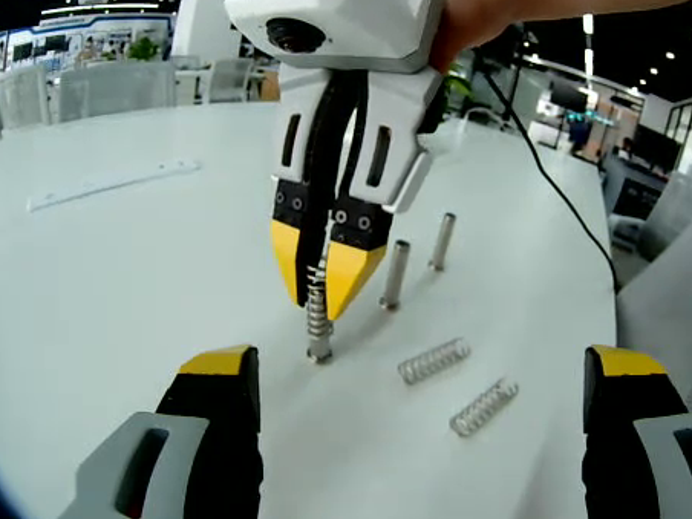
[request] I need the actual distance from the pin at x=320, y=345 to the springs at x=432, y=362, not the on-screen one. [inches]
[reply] 2.9 in
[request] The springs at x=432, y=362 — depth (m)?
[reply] 0.204 m
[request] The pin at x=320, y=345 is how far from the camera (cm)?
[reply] 19.2 cm
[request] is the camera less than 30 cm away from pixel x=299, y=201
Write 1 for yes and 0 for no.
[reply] 1
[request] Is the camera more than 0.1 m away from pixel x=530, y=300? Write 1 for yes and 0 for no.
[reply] 1
